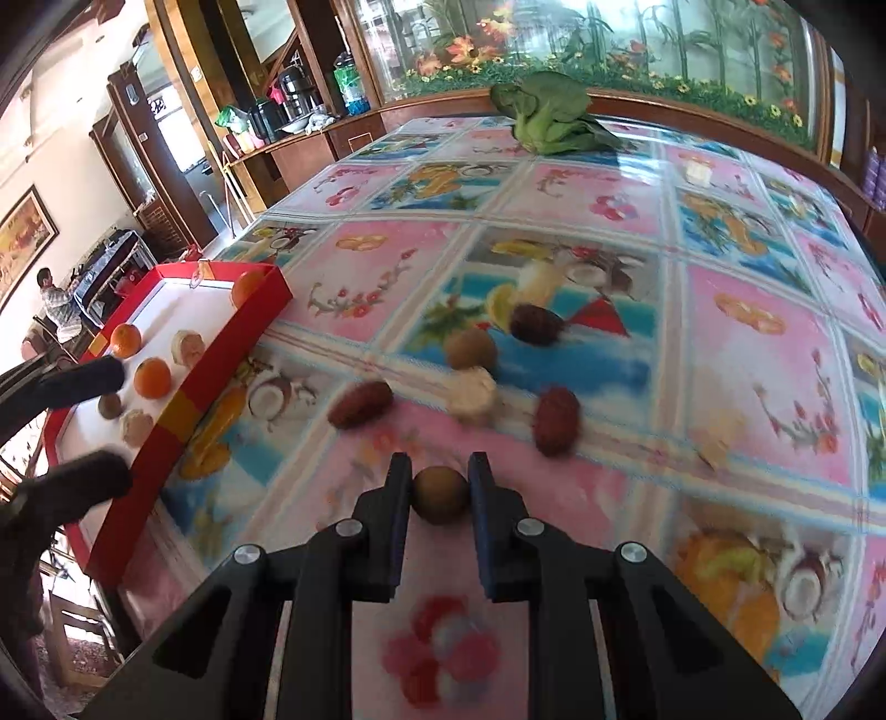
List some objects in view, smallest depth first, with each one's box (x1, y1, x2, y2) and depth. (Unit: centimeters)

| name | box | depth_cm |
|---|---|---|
| beige dried food piece | [695, 412, 746, 471] | 10.7 |
| beige dried food piece | [447, 367, 497, 425] | 13.3 |
| small orange fruit | [133, 357, 172, 399] | 17.8 |
| beige dried food piece | [171, 330, 205, 368] | 19.5 |
| small orange fruit | [230, 269, 265, 309] | 20.9 |
| green leafy vegetable | [490, 71, 621, 155] | 27.0 |

